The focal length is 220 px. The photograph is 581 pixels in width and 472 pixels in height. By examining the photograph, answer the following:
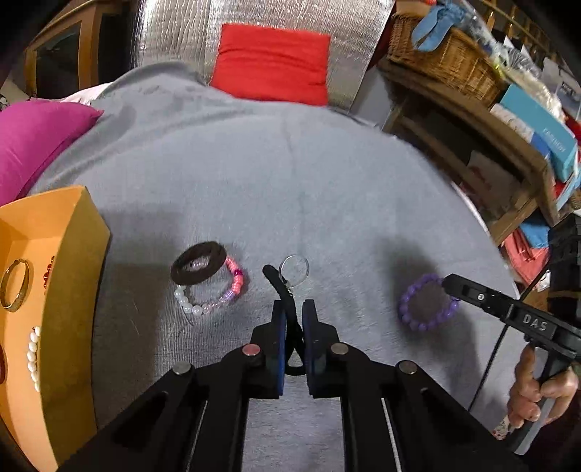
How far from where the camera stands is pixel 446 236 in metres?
0.288

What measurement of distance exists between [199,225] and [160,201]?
5.9 cm

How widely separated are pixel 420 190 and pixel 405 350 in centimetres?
31.3

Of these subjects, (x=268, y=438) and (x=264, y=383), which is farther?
(x=268, y=438)

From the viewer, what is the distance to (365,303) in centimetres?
18.2

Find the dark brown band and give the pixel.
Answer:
(199, 262)

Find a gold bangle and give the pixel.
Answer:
(15, 285)

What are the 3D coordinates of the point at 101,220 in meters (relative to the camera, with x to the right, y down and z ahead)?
(-0.160, -0.024, 0.138)

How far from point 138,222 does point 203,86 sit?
0.472 metres

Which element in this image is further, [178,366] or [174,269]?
[174,269]

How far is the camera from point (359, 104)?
0.851 metres

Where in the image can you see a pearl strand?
(33, 355)

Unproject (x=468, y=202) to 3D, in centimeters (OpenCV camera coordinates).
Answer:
(48.0, -12.3, 44.5)

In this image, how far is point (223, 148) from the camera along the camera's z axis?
28.5 cm

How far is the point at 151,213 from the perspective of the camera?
19.2 centimetres

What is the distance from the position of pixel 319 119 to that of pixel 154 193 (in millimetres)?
409

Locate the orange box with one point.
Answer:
(73, 290)

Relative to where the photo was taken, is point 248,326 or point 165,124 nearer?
point 248,326

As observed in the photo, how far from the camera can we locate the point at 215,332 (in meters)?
0.143

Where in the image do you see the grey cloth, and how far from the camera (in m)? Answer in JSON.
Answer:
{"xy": [291, 181], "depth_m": 0.262}

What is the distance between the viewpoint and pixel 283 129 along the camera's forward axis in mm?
368

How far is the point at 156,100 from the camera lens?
318 millimetres

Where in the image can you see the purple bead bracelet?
(429,305)
